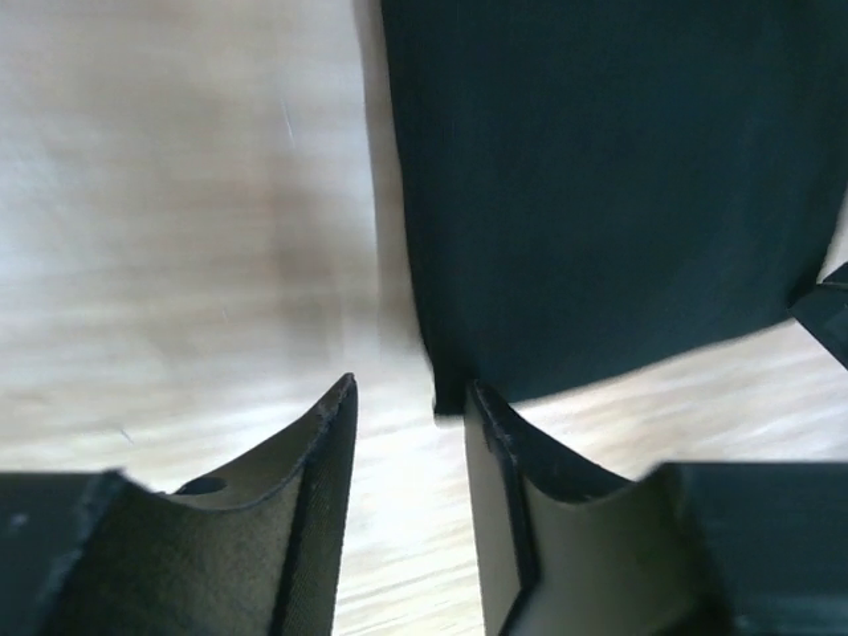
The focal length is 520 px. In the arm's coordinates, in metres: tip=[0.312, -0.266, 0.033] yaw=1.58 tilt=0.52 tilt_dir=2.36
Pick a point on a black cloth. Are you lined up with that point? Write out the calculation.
Black cloth: pixel (626, 166)
Going straight down, the gripper lands at: (392, 352)
Gap right in the image ≈ 0.073 m
Gap up in the image ≈ 0.053 m
Image right, in the arm's axes = (cos(yaw), sin(yaw)) = (cos(1.58), sin(1.58)) = (-0.009, 1.000)
Image up, in the arm's axes = (-sin(yaw), cos(yaw)) = (-1.000, -0.009)
Move = gap right * image right + gap up * image up = 0.073 * (-0.009, 1.000) + 0.053 * (-1.000, -0.009) = (-0.054, 0.073) m
Target = tip + move = (0.312, -0.266) + (-0.054, 0.073) = (0.258, -0.193) m
Distance to move = sqrt((-0.054)^2 + 0.073^2) = 0.091 m
Lined up (within 0.02 m)? 0.091 >= 0.02, so no
